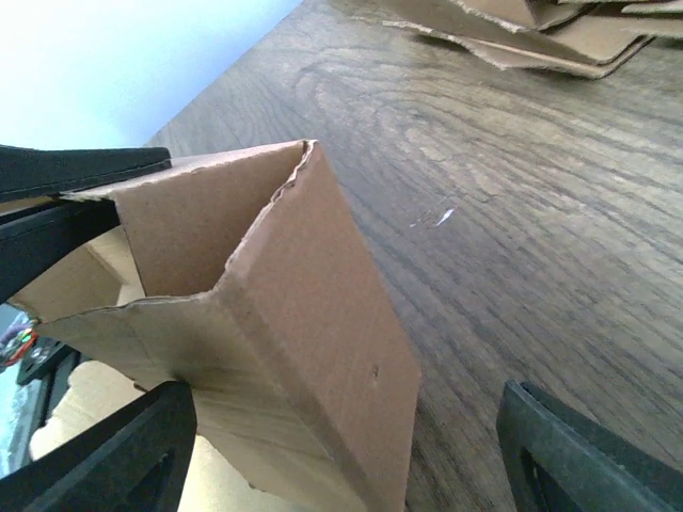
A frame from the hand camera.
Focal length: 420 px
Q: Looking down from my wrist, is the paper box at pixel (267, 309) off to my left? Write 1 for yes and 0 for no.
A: 1
